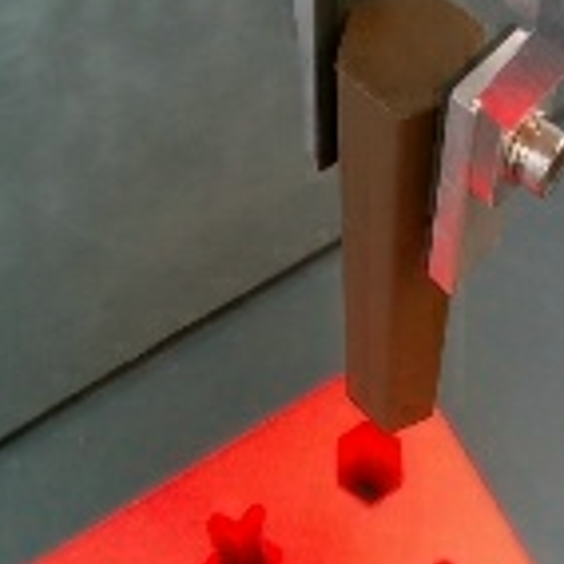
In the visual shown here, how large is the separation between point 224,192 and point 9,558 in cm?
19.9

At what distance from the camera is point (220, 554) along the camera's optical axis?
0.299m

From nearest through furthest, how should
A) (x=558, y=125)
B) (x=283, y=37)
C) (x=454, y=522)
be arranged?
(x=454, y=522), (x=283, y=37), (x=558, y=125)

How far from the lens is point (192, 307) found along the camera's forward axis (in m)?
0.409

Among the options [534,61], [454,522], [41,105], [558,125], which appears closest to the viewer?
[534,61]

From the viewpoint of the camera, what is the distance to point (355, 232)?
14.7cm

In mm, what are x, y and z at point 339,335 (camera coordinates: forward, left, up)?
(404, -38, -26)

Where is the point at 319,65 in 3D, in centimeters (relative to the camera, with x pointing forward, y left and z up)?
(13.6, -0.8, 3.5)

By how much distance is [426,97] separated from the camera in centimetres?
12.0

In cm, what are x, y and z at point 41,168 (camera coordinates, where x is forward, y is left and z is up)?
(37.5, 13.6, 4.8)

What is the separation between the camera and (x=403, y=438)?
0.307 metres

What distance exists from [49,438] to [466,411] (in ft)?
0.816

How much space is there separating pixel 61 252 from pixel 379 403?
0.257 meters

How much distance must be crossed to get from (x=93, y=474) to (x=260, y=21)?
0.767 ft

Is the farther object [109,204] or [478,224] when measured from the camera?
[109,204]

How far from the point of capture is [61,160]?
37.8 centimetres

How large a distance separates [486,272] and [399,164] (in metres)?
0.324

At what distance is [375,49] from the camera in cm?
12.8

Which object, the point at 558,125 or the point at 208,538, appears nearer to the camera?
the point at 208,538

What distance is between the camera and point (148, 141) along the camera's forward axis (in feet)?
1.291

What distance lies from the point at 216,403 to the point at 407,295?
0.826 feet

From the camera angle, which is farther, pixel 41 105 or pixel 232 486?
pixel 41 105

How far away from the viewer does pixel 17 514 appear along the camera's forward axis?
14.06 inches
